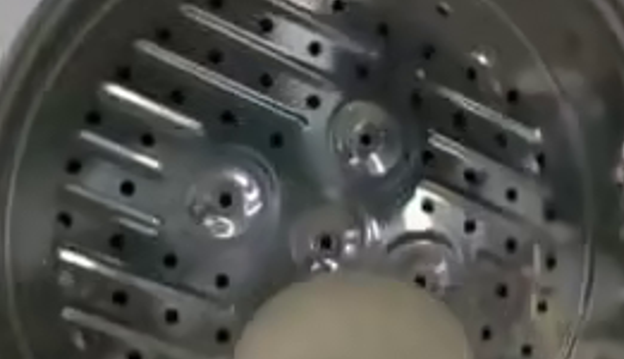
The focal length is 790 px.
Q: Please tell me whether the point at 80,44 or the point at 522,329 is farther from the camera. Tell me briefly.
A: The point at 522,329 is further away.
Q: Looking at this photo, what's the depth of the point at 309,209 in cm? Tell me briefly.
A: The point at 309,209 sits about 36.2 centimetres away.
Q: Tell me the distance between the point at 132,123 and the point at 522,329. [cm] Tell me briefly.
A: Around 21.3 centimetres.
